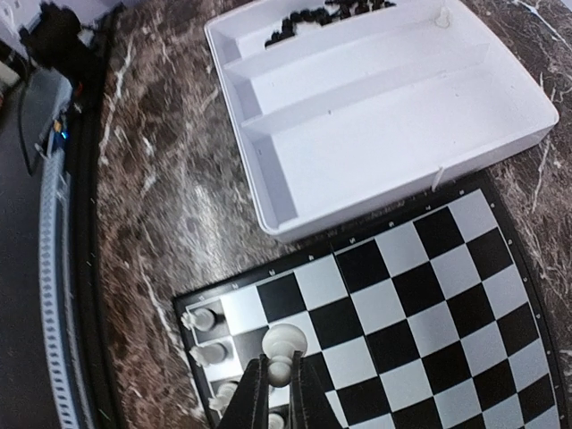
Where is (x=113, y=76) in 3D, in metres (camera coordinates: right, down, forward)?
(-0.256, -0.215, 0.395)

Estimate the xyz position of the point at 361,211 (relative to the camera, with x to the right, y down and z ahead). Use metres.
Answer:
(0.062, -0.003, 0.223)

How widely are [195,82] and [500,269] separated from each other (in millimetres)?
362

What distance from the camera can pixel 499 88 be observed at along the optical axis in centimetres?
23.0

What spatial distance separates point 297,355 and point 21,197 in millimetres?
519

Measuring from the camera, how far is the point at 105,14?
1.619 ft

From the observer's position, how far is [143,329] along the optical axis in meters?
0.263

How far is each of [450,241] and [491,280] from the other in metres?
0.044

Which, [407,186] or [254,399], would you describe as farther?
[407,186]

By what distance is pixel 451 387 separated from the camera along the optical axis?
0.170m

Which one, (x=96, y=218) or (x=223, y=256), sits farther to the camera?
(x=96, y=218)

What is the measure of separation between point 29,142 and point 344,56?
54.4 centimetres

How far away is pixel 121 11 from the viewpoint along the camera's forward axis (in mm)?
472

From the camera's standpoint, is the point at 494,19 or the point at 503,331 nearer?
the point at 503,331

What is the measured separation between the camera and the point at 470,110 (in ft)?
0.766

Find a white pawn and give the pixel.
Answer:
(286, 344)

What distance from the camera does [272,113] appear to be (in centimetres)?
25.2

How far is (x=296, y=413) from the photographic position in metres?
0.063
